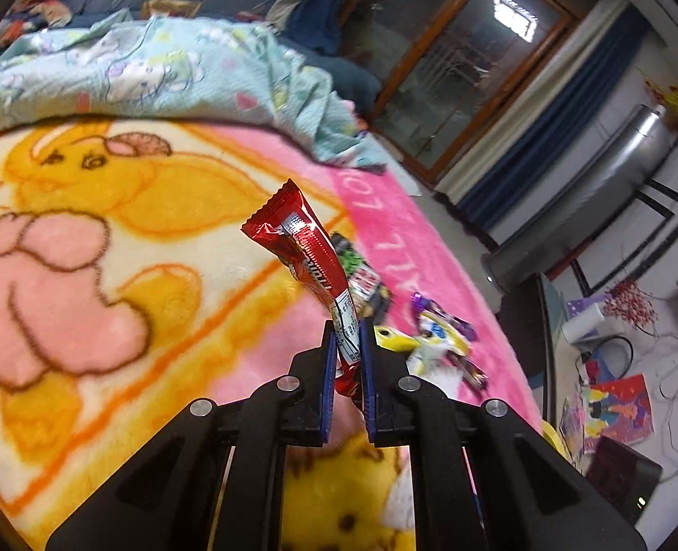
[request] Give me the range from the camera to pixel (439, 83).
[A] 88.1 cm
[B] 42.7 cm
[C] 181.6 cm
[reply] [C]
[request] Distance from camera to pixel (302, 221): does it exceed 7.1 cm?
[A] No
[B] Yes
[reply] [B]
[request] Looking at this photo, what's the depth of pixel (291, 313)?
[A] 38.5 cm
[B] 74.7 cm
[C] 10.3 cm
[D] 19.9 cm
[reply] [D]
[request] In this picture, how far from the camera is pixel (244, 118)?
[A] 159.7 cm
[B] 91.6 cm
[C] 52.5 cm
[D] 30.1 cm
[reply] [D]
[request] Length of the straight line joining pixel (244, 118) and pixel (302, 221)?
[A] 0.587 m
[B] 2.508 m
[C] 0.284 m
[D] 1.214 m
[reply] [C]
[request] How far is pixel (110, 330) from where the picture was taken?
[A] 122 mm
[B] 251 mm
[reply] [A]
